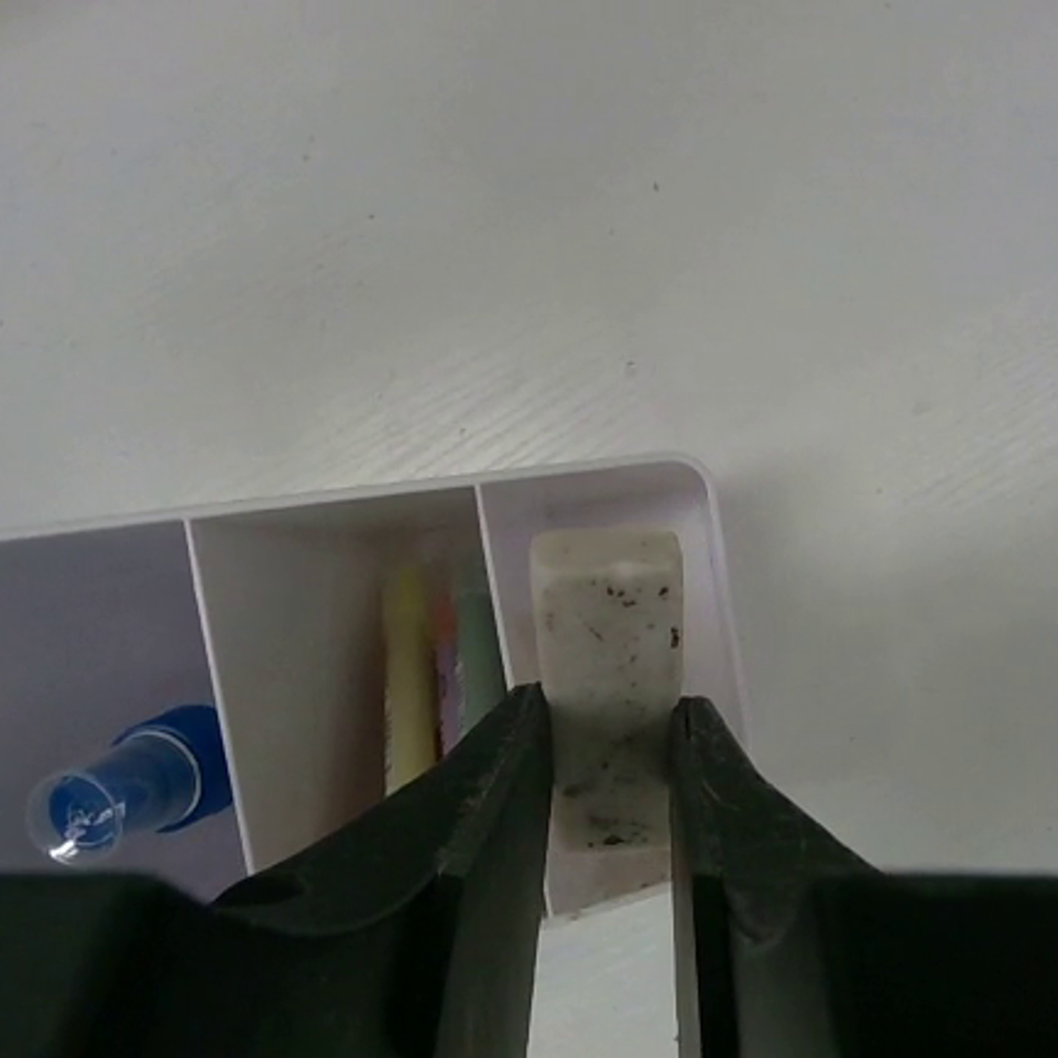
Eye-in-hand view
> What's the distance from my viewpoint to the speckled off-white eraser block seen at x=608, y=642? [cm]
Around 13.7 centimeters.
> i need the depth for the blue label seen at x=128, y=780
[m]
Around 0.167 meters.
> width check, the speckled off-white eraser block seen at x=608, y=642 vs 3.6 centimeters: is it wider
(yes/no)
no
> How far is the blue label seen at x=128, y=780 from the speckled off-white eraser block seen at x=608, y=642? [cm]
approx 9.4 centimeters
